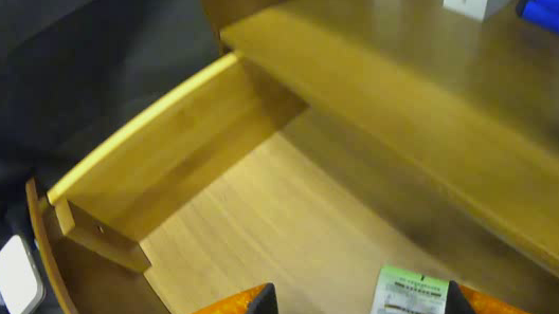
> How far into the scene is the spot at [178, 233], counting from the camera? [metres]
Approx. 0.262 metres.
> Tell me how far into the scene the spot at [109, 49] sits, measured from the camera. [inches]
Approx. 26.3 inches.
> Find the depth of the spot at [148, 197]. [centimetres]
Approx. 25.0 centimetres.
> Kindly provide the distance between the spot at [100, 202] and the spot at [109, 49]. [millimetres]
Approx. 596 millimetres.
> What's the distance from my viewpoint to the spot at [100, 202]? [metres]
Approx. 0.223 metres.
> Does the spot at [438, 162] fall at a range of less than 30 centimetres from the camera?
Yep.
